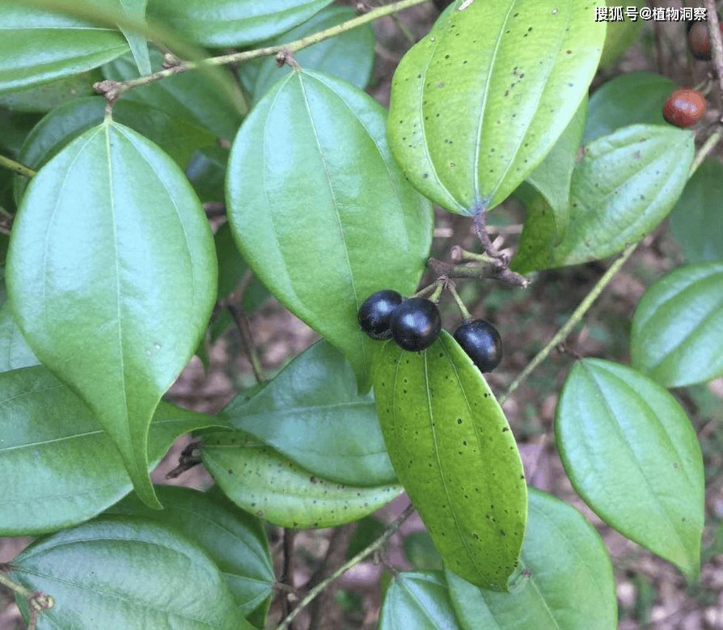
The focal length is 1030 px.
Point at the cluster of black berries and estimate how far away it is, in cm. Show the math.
Location: (427, 327)
Edges: (361, 307), (501, 351)
Span in the image = √((501 − 361)² + (351 − 307)²) = 147 px
Real span ≈ 2.2 cm
Depth = focal length × real span ÷ span in the image = 1030 × 2.2 ÷ 147 = 15.4 cm
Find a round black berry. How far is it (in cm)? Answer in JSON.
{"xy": [415, 324], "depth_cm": 14.7}
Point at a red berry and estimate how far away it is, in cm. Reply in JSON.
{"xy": [684, 107], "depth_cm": 19.8}
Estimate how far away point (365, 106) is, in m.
0.16
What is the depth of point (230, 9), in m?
0.17
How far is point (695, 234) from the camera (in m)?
0.26
